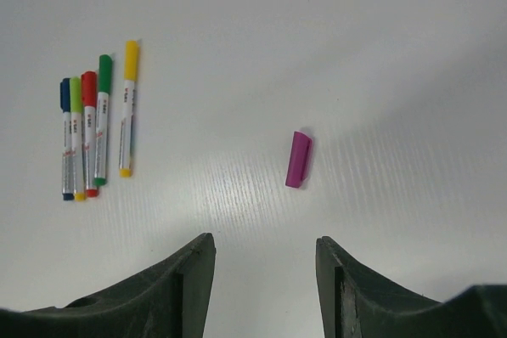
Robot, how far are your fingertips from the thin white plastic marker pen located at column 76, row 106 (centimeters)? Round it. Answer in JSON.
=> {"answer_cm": 34}
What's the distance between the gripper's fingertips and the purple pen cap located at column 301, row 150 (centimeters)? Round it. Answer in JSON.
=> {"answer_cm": 12}
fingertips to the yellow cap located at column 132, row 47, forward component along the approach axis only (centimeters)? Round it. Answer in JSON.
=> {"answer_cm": 26}
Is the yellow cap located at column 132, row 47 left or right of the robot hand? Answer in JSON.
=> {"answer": "left"}
